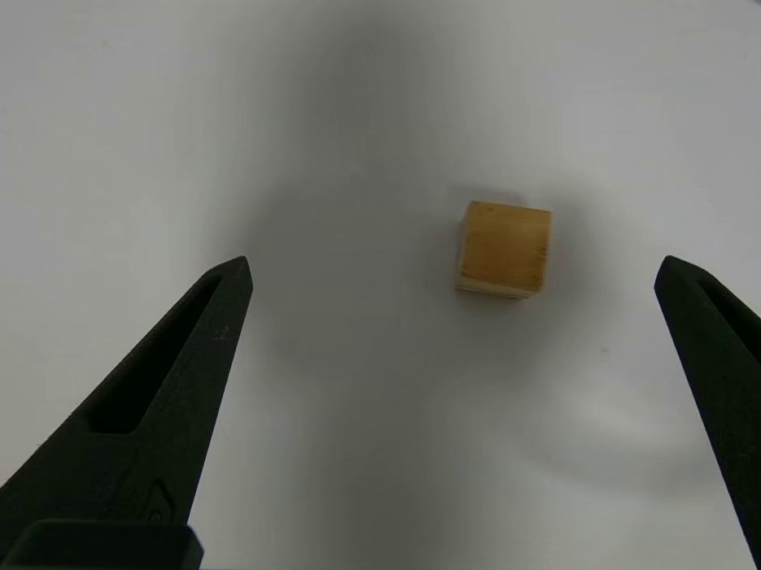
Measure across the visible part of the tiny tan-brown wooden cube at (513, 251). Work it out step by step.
Physical size ≈ 2.9 cm
Edge pixels: (459, 244), (547, 256)
Apparent size = √((547 - 459)² + (256 - 244)²) = 89 px
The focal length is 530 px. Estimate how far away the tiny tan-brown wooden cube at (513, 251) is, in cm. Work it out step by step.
Depth = focal length · physical size / apparent size = 530 · 2.9 / 89 = 17.3 cm
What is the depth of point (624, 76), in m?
0.22
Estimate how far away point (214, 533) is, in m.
0.17
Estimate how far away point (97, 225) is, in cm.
19.3
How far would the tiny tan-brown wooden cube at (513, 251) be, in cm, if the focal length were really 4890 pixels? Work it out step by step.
Depth = focal length · physical size / apparent size = 4890 · 2.9 / 89 = 159.3 cm
